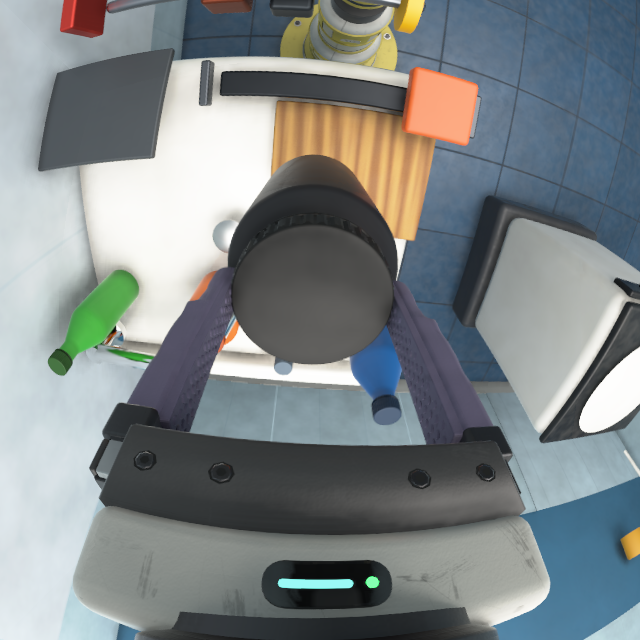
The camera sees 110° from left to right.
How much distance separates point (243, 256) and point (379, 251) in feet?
0.187

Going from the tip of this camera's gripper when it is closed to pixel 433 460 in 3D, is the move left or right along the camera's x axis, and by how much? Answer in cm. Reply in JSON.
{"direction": "right", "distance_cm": 2.7}

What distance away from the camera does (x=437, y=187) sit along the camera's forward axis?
4.076ft

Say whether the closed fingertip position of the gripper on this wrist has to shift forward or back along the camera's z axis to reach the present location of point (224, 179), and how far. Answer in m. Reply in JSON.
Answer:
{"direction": "forward", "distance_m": 0.261}

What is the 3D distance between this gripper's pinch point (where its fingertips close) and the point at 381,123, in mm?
335

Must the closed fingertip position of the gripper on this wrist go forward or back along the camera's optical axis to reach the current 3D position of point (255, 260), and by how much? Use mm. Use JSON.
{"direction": "back", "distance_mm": 33}

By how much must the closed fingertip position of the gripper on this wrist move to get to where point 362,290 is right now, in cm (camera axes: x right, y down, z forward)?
(2.3, 0.3, -2.4)

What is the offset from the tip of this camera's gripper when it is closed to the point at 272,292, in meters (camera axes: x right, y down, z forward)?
(-0.016, 0.004, -0.024)

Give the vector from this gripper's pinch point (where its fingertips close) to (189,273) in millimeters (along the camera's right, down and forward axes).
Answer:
(-209, -60, 344)

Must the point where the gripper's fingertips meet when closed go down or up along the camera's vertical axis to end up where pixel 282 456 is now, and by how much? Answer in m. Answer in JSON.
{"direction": "down", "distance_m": 0.042}

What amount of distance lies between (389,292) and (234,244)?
3.13 inches

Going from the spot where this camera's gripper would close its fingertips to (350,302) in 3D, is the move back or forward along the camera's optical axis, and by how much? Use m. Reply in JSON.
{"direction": "back", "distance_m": 0.021}

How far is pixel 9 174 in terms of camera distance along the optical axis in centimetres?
25.1

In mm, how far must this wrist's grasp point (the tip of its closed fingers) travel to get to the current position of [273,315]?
28

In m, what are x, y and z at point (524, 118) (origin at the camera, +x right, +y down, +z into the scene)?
(0.866, -0.853, 1.041)

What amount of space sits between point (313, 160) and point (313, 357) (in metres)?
0.150

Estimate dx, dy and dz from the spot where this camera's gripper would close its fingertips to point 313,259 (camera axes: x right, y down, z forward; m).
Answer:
(0.002, -0.009, -0.033)

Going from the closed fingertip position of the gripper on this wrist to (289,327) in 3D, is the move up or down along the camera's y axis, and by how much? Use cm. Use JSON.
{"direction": "down", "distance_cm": 2.0}

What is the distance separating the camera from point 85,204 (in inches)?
16.94

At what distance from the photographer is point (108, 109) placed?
29.3cm
